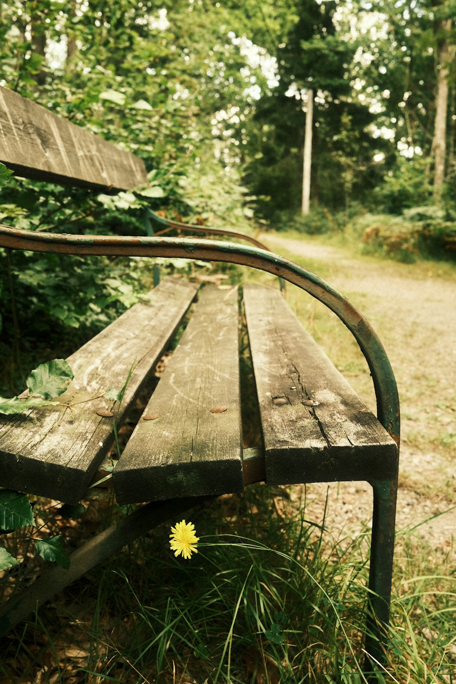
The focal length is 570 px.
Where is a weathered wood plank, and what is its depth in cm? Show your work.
Position in the image: (189, 415)
Edge pixels: (164, 497), (231, 290)
Span in pixels = sqrt((231 - 164)^2 + (497 - 290)^2) = 218 px
Physical span ≈ 31.6 cm
Depth = focal length * physical span / span in pixels = 570 * 31.6 / 218 = 82.6 cm
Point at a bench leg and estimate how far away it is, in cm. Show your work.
Position in the image: (380, 570)
Edge pixels: (375, 680), (386, 480)
Span in pixels = sqrt((386 - 375)^2 + (680 - 480)^2) = 200 px
Physical span ≈ 29.3 cm
Depth = focal length * physical span / span in pixels = 570 * 29.3 / 200 = 83.5 cm
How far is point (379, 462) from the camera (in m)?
0.756
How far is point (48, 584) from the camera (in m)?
0.819
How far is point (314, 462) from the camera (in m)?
0.751
